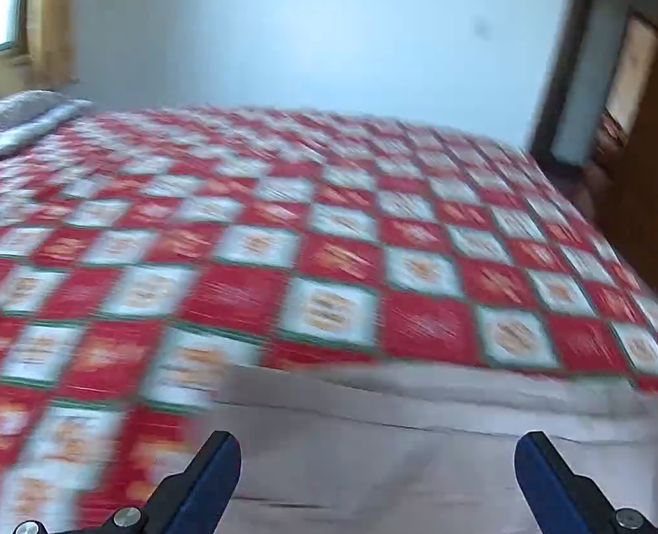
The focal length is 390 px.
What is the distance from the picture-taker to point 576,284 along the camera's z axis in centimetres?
43.8

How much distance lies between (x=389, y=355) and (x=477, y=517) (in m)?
0.153

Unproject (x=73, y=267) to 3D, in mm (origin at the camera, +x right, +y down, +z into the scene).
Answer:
(-308, -11, 400)

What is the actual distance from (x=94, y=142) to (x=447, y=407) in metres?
0.990

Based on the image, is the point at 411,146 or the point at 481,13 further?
the point at 481,13

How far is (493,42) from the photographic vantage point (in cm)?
159.2

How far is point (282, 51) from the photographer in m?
1.668

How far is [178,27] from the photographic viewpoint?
1.565m

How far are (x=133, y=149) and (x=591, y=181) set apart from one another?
8.722 feet

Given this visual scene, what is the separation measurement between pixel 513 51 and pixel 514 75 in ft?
0.440

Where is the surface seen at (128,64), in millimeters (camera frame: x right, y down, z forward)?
(-1038, -1066, 1629)

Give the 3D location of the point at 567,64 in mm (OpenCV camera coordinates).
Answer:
(1964, -1877, 2635)

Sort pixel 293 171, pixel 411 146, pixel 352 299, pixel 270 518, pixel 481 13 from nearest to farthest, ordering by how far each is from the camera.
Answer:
1. pixel 270 518
2. pixel 352 299
3. pixel 293 171
4. pixel 411 146
5. pixel 481 13

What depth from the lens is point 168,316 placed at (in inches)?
13.48

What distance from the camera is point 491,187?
688 millimetres

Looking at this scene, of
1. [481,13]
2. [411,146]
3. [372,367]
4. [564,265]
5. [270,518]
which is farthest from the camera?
[481,13]

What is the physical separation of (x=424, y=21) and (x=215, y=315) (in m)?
1.811

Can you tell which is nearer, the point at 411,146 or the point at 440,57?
the point at 411,146

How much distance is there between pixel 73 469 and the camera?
0.207 metres

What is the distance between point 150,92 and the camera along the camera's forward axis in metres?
1.729

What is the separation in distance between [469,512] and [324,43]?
1900 mm

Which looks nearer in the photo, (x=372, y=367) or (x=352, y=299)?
(x=372, y=367)

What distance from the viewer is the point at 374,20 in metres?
1.582
